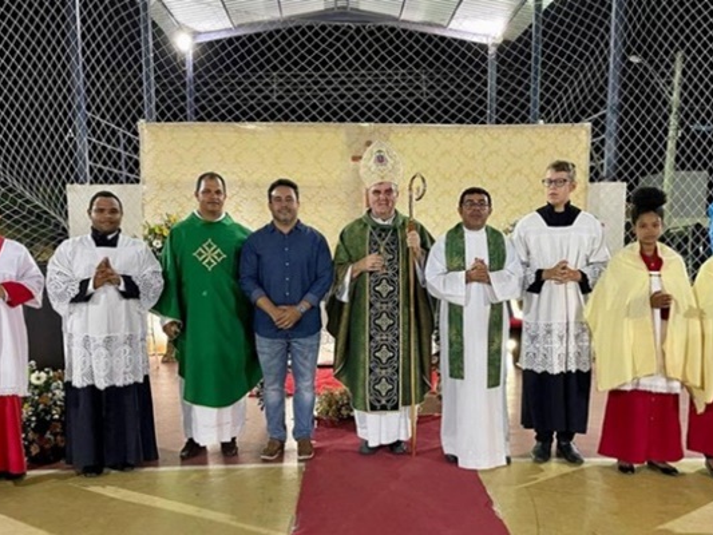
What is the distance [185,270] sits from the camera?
4.11 metres

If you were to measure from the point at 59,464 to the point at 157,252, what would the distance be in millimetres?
2402

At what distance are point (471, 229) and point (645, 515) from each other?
1758 millimetres

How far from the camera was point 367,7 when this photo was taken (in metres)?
7.71

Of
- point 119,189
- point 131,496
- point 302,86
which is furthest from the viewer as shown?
point 302,86

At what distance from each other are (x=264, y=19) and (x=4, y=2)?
2781 millimetres

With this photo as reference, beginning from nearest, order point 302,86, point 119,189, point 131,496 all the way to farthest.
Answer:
point 131,496
point 119,189
point 302,86

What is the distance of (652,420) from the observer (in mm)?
3928

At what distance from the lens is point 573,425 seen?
412cm

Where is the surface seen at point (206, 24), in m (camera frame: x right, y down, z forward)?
(-1.70, -2.75, 7.70)

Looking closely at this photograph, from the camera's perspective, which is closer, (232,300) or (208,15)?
(232,300)

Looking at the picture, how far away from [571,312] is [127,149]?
697 cm

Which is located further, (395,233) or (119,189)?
(119,189)

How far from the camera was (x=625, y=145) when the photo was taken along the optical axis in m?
9.48

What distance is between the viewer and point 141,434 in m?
4.04

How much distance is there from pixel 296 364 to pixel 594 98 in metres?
5.90

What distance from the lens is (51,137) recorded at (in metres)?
8.00

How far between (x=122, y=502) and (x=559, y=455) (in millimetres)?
2570

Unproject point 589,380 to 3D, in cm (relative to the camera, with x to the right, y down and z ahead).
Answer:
(139, 67, 413)

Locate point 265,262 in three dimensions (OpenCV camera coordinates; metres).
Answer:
(-0.54, -0.03, 4.04)

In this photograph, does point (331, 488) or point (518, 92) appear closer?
point (331, 488)

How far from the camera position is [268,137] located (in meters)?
7.00

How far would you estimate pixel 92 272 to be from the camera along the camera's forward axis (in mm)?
3847
